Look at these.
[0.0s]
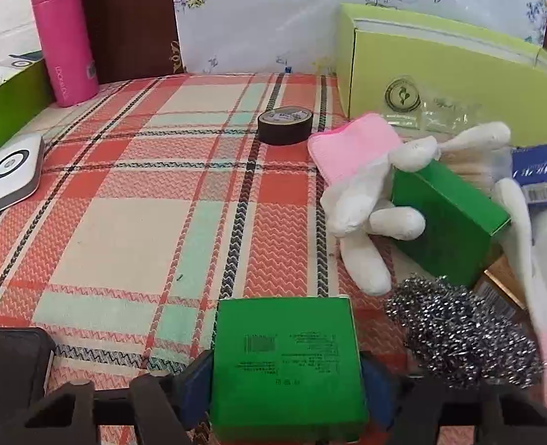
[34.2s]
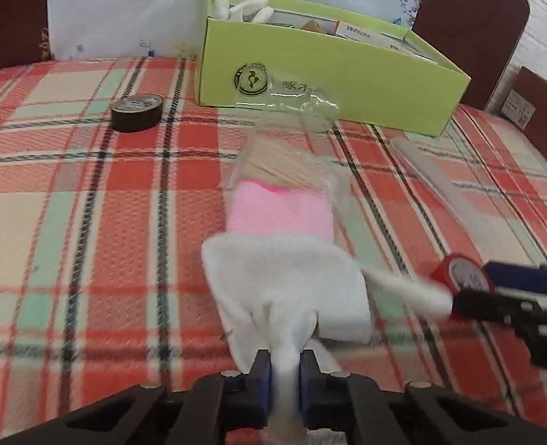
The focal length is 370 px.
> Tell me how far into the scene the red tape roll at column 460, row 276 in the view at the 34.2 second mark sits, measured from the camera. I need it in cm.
Approx. 21.9 cm
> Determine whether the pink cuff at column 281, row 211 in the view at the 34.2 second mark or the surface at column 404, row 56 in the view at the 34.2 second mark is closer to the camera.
The pink cuff at column 281, row 211 in the view at the 34.2 second mark
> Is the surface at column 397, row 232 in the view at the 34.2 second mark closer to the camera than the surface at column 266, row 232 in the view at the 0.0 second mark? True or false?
False
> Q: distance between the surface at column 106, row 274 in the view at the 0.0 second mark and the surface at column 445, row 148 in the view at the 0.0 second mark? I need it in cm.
Approx. 22.0 cm
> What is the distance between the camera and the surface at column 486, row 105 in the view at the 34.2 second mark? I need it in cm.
Approx. 56.2 cm
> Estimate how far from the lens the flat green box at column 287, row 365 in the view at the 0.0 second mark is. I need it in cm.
Approx. 12.6 cm
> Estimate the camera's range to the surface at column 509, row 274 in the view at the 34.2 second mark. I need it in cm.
Approx. 22.3 cm
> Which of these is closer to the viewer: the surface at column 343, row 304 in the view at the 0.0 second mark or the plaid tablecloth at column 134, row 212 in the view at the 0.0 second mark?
The surface at column 343, row 304 in the view at the 0.0 second mark
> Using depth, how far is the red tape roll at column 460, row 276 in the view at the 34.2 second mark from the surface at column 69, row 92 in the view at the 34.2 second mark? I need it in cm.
Approx. 38.6 cm
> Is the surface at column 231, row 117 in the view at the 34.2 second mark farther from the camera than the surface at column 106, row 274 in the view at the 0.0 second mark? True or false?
True
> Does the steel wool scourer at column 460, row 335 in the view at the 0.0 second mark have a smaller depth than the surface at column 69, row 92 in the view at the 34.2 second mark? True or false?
True
